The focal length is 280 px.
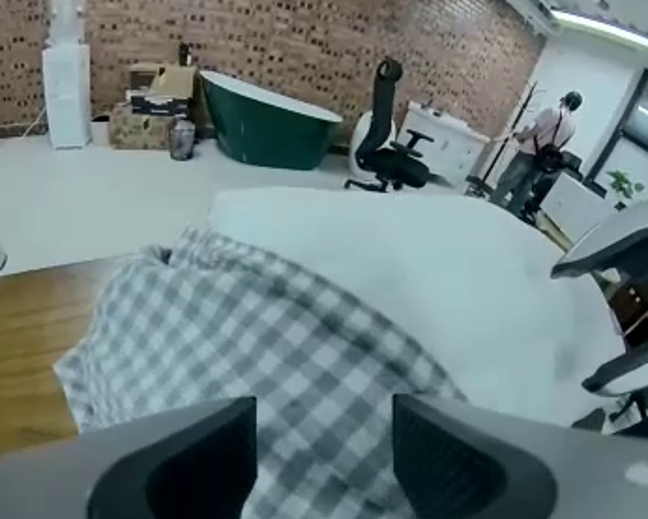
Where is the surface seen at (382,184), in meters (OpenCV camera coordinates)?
(0.497, -0.636, 2.334)

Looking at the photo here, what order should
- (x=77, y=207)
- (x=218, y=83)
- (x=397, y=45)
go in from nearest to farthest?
(x=77, y=207) < (x=218, y=83) < (x=397, y=45)

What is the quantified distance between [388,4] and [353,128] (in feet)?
4.67

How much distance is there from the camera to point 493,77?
330.6cm

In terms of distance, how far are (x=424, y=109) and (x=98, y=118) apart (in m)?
3.46

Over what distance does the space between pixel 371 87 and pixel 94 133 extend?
280.8cm

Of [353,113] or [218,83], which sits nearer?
[218,83]

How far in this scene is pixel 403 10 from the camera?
240.4 cm

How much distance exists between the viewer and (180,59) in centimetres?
201.4

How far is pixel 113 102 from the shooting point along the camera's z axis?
2.07m

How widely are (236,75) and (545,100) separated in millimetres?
4423

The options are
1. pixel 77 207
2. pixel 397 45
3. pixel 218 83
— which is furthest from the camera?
pixel 397 45

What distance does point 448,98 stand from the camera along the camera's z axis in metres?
3.32

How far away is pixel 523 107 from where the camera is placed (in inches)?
143.02

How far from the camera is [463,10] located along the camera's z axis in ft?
8.42

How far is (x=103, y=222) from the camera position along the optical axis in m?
1.37

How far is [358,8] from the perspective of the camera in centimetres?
227.8

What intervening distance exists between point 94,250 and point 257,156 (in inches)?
61.85

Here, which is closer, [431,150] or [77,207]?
[77,207]

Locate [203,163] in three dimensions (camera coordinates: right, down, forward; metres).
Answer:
(-1.004, -0.796, 2.199)

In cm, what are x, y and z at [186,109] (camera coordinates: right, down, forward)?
(-114.8, -125.1, 208.1)

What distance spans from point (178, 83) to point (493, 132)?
174.51 inches
